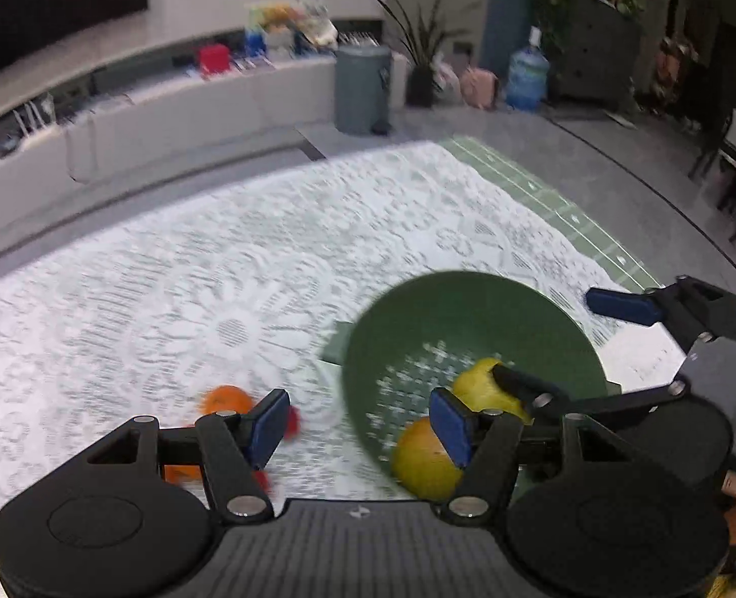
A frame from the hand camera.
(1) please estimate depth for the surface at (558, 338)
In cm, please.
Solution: Roughly 28.8 centimetres
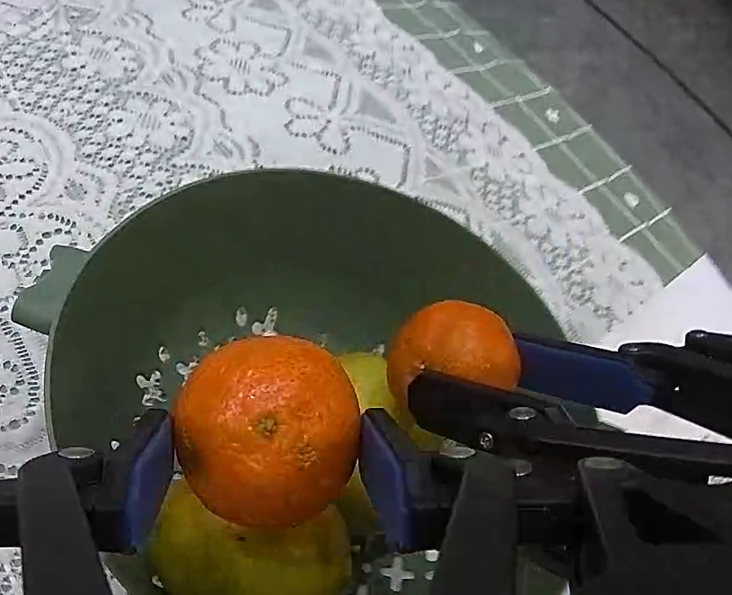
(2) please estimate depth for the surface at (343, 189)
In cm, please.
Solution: Roughly 28.0 centimetres
